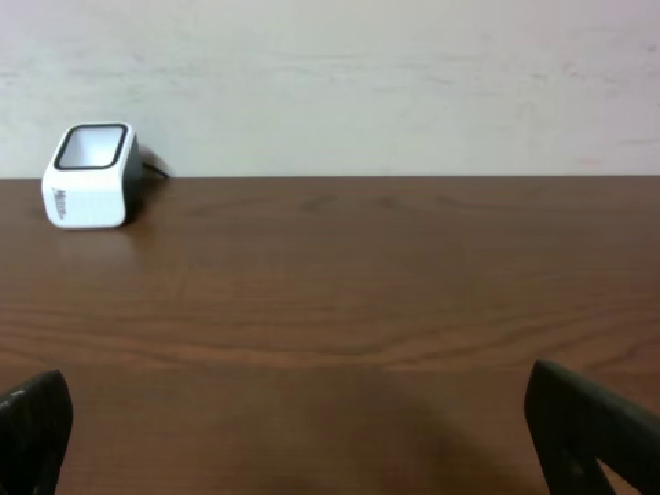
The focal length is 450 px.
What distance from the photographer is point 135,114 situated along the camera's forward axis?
0.547 metres

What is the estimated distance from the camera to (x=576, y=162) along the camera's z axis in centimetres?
61.2

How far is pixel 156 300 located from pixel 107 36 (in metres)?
0.340

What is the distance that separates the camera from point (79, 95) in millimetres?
531

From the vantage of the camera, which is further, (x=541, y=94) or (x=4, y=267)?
(x=541, y=94)

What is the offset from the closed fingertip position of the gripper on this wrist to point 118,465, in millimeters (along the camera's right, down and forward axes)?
(-111, 90, 149)

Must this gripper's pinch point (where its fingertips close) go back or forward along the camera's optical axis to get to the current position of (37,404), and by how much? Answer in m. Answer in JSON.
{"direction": "back", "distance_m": 0.017}

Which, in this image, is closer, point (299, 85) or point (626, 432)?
point (626, 432)

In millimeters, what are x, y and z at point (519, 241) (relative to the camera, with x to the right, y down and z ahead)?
(188, -6, 464)

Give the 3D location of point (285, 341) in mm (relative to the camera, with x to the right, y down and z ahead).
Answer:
(-34, 70, 332)

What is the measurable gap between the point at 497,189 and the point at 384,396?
1.209ft

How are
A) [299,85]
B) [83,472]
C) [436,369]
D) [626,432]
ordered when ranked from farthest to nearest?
[299,85]
[436,369]
[83,472]
[626,432]

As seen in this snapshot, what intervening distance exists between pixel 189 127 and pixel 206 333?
0.324 meters

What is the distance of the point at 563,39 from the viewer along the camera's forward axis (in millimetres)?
534

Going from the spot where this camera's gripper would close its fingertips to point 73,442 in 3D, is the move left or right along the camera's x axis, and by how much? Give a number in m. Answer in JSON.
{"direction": "left", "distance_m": 0.145}

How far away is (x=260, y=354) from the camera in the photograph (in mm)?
322

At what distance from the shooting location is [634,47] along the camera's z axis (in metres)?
0.544

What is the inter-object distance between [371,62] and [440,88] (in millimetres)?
91

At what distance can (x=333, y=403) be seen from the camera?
28.5 centimetres

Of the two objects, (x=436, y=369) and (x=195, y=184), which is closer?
(x=436, y=369)

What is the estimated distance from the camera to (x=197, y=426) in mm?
267

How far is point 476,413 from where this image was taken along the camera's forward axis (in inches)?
11.16

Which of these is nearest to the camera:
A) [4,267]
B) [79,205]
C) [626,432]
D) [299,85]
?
[626,432]

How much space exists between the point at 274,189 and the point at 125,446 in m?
0.372

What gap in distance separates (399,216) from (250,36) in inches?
10.64

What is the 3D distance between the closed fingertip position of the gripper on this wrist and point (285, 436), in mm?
188

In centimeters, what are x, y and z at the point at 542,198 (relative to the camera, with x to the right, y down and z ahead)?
(24.9, -5.8, 55.0)
